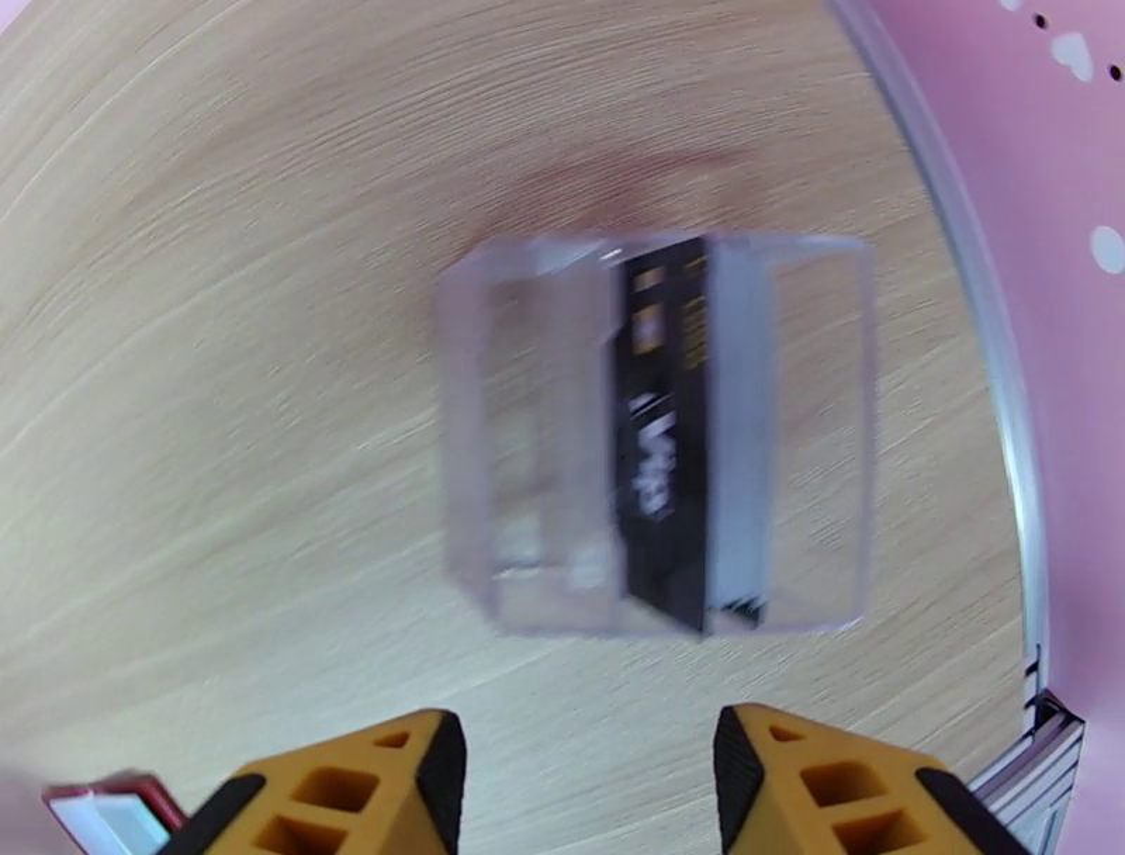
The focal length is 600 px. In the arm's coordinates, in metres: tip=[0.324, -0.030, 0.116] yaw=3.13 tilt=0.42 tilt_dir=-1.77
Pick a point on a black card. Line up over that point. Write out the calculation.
Black card: at (661, 336)
Where the gripper would land: (565, 565)
Gap right in the image ~ 0.022 m
Gap up in the image ~ 0.071 m
Image right, in the arm's axes = (cos(yaw), sin(yaw)) = (cos(3.13), sin(3.13)) = (-1.000, 0.012)
Image up, in the arm's axes = (-sin(yaw), cos(yaw)) = (-0.012, -1.000)
Move = gap right * image right + gap up * image up = 0.022 * (-1.000, 0.012) + 0.071 * (-0.012, -1.000) = (-0.023, -0.071) m
Goal = tip + move = (0.324, -0.030) + (-0.023, -0.071) = (0.301, -0.101) m
Distance to move = sqrt((-0.023)**2 + (-0.071)**2) = 0.075 m
Lined up to begin with (within 0.02 m)? 0.075 >= 0.02, so no
